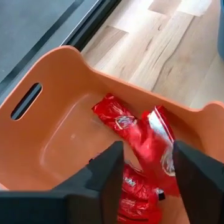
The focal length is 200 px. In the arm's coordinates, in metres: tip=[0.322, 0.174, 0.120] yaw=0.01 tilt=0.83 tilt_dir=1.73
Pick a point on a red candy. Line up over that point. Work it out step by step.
Red candy: pixel (154, 146)
Going straight down, the gripper lands at: (156, 175)
Gap right in the picture ~ 0.000 m
Gap up in the picture ~ 0.026 m
Picture right, in the arm's axes = (cos(yaw), sin(yaw)) = (cos(0.01), sin(0.01)) = (1.000, 0.010)
Picture up, in the arm's axes = (-sin(yaw), cos(yaw)) = (-0.010, 1.000)
Move = gap right * picture right + gap up * picture up = 0.000 * (1.000, 0.010) + 0.026 * (-0.010, 1.000) = (0.000, 0.026) m
Goal = tip + move = (0.322, 0.174) + (0.000, 0.026) = (0.322, 0.200) m
Distance to move = sqrt(0.000**2 + 0.026**2) = 0.026 m
Lined up already (within 0.02 m)? 0.026 >= 0.02, so no
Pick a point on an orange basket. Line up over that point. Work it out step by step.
Orange basket: pixel (48, 130)
Going straight down, the gripper lands at: (156, 175)
Gap right in the picture ~ -0.128 m
Gap up in the picture ~ 0.061 m
Picture right, in the arm's axes = (cos(yaw), sin(yaw)) = (cos(0.01), sin(0.01)) = (1.000, 0.010)
Picture up, in the arm's axes = (-sin(yaw), cos(yaw)) = (-0.010, 1.000)
Move = gap right * picture right + gap up * picture up = -0.128 * (1.000, 0.010) + 0.061 * (-0.010, 1.000) = (-0.129, 0.060) m
Goal = tip + move = (0.322, 0.174) + (-0.129, 0.060) = (0.193, 0.234) m
Distance to move = sqrt((-0.129)**2 + 0.060**2) = 0.142 m
Lined up already (within 0.02 m)? 0.142 >= 0.02, so no
